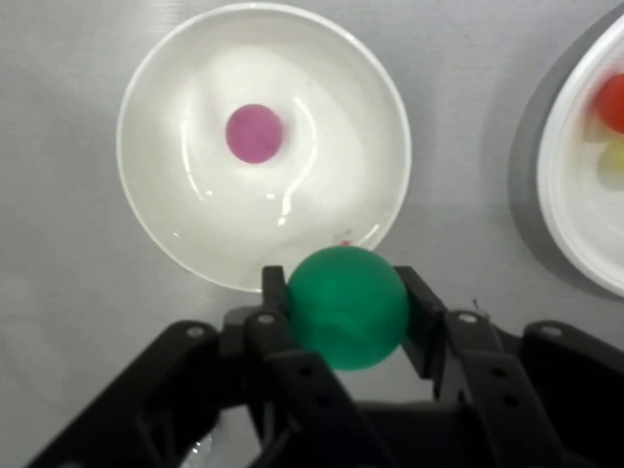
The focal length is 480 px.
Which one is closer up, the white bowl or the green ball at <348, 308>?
The green ball.

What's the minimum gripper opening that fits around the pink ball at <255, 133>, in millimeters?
39mm.

